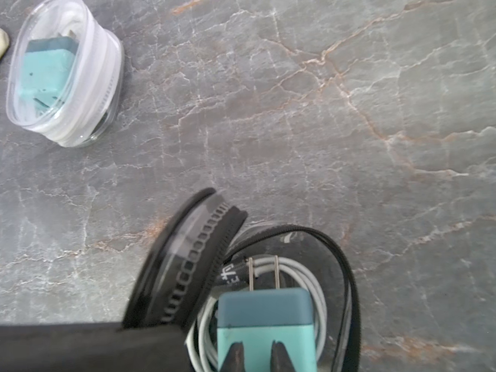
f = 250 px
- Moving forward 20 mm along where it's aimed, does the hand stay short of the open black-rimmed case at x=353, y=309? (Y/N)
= Y
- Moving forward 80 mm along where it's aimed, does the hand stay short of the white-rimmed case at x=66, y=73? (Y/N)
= Y
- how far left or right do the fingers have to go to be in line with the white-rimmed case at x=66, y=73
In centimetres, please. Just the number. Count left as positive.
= +13.8
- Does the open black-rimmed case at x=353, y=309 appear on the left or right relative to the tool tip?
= right
